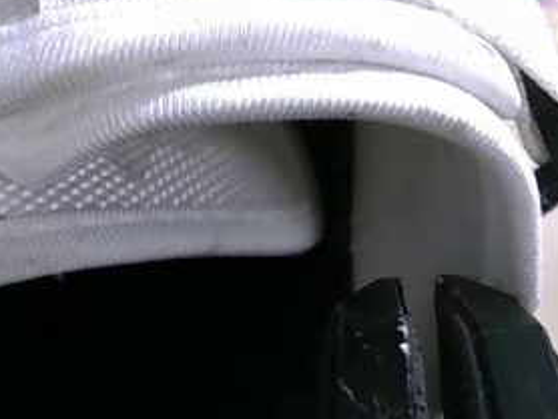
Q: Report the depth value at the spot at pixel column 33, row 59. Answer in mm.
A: 80 mm
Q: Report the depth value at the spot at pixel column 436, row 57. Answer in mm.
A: 78 mm
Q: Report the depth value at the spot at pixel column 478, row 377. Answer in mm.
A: 70 mm
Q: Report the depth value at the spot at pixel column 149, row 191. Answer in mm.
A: 90 mm
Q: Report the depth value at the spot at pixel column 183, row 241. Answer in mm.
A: 95 mm
